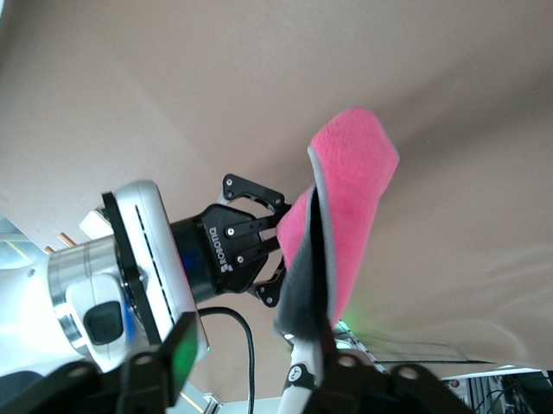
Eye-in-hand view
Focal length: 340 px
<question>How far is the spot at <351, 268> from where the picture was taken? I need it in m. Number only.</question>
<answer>0.174</answer>
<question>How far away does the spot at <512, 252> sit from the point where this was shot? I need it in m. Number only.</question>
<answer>0.554</answer>
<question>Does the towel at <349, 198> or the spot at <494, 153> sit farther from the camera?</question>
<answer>spot at <494, 153></answer>
